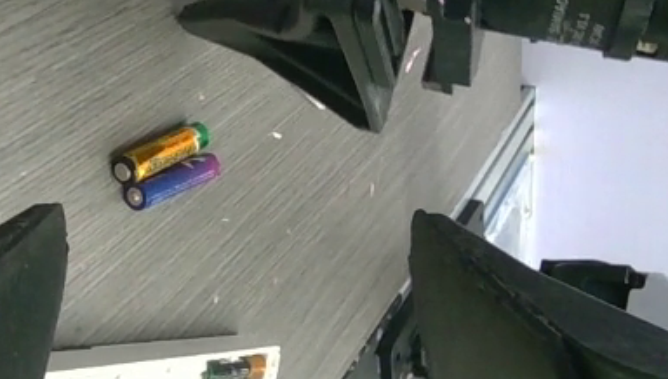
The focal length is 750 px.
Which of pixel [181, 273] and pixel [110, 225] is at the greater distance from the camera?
pixel [181, 273]
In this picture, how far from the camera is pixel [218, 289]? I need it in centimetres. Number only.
31.3
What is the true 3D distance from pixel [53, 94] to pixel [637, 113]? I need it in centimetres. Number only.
66.5
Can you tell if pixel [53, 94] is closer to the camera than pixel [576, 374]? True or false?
false
